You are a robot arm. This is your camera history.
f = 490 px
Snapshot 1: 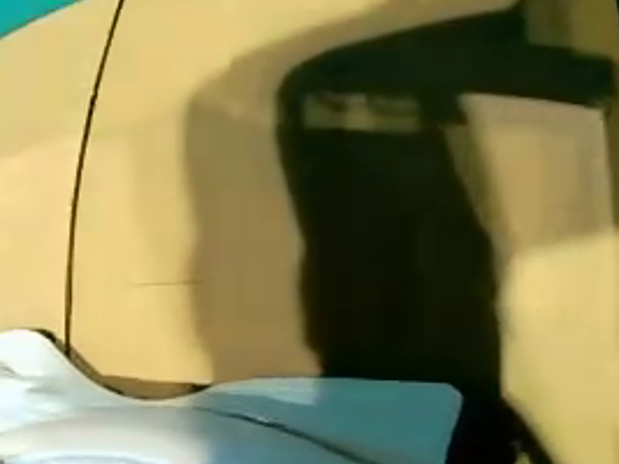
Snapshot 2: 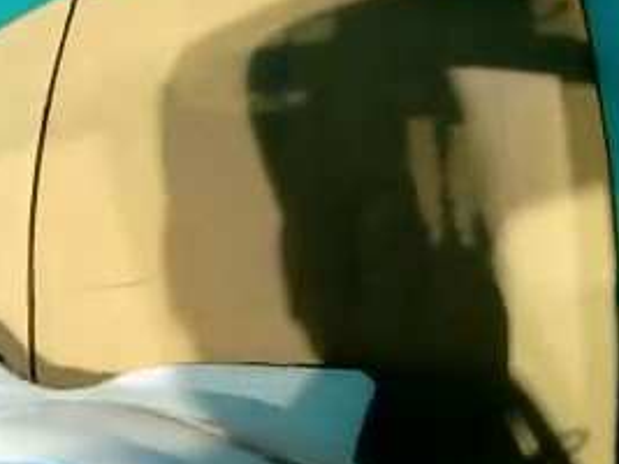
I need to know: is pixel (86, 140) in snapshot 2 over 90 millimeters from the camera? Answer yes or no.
yes
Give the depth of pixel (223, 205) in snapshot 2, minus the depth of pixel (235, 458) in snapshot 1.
90 millimeters
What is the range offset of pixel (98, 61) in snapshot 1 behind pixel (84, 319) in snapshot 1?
27 millimeters
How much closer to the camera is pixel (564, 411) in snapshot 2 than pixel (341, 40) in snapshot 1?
50 millimeters
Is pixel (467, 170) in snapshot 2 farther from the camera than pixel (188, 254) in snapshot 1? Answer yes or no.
no
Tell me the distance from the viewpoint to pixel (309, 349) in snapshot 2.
142 millimeters
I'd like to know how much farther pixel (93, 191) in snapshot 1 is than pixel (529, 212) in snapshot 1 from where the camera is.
37 millimeters
